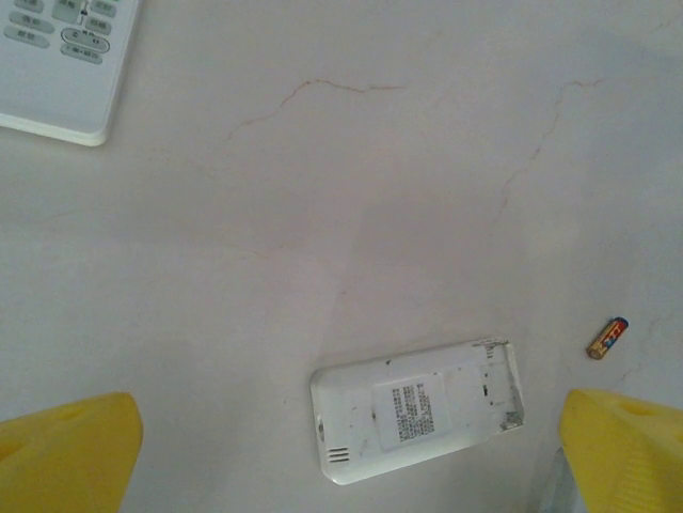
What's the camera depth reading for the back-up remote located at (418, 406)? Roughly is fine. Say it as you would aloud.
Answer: eight inches
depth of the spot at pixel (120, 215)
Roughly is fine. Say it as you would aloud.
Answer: eight inches
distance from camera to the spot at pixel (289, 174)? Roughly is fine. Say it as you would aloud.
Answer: nine inches
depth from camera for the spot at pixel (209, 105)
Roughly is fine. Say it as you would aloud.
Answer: nine inches
